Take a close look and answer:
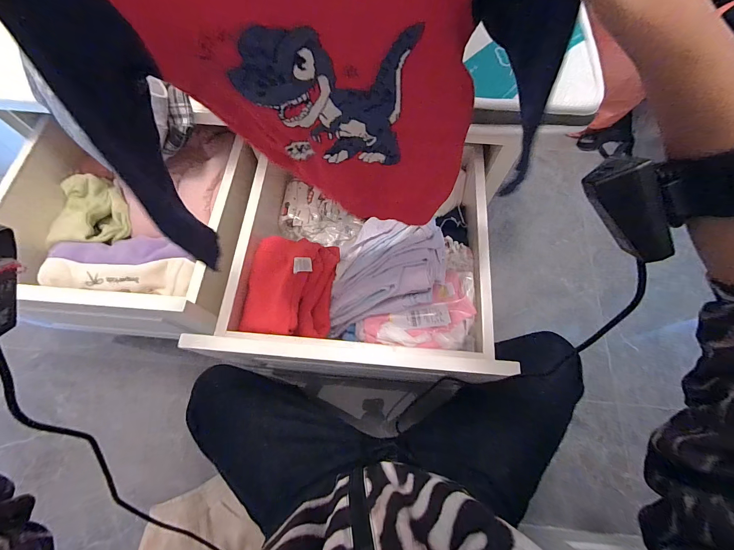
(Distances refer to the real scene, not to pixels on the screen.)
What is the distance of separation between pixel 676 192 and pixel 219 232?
0.60m

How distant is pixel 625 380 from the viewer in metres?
0.80

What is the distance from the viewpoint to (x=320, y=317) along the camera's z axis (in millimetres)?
596

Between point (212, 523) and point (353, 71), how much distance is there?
2.789 feet

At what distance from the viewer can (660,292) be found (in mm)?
724

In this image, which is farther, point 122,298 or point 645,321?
point 645,321

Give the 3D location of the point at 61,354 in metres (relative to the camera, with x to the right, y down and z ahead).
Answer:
(-0.789, 0.207, 0.833)

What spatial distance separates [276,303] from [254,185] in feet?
0.81

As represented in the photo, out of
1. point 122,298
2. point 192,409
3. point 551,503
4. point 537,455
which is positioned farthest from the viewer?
point 551,503

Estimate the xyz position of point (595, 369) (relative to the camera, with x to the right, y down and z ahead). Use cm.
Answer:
(59.8, 24.8, 84.3)

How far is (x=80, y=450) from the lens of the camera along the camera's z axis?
0.75 m

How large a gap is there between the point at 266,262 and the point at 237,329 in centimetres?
13.1

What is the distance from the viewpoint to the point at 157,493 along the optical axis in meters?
0.72

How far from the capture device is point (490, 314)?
54.0cm

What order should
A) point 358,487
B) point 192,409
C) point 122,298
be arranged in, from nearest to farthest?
point 358,487 → point 122,298 → point 192,409

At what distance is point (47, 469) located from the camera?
2.391ft

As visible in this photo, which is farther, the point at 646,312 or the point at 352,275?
the point at 646,312

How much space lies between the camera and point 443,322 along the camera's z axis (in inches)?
21.96

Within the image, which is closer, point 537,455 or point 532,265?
point 537,455

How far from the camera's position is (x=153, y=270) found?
578 millimetres

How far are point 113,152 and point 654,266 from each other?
1005 mm

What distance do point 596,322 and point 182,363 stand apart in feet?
3.49

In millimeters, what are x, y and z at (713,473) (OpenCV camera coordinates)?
(180, 103, 167)
